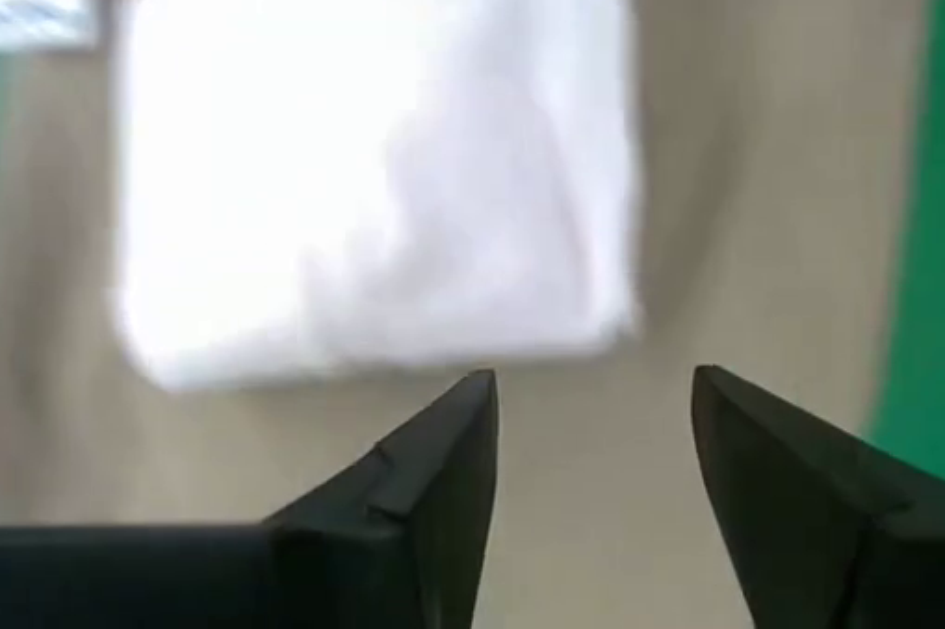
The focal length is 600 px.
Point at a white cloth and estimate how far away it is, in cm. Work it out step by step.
Pixel: (375, 130)
Edge pixels: (121, 175), (637, 175)
Size in the image = 637 - 121 = 516 px
Real size: about 15.3 cm
Distance from the camera = focal length * real size / size in the image = 600 * 15.3 / 516 = 17.8 cm
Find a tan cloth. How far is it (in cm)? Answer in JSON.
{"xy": [780, 41], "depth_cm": 16.0}
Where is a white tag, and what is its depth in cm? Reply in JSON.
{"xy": [17, 4], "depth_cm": 18.0}
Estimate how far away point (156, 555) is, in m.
0.034
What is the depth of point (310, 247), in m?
0.169
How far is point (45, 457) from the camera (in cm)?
18.2
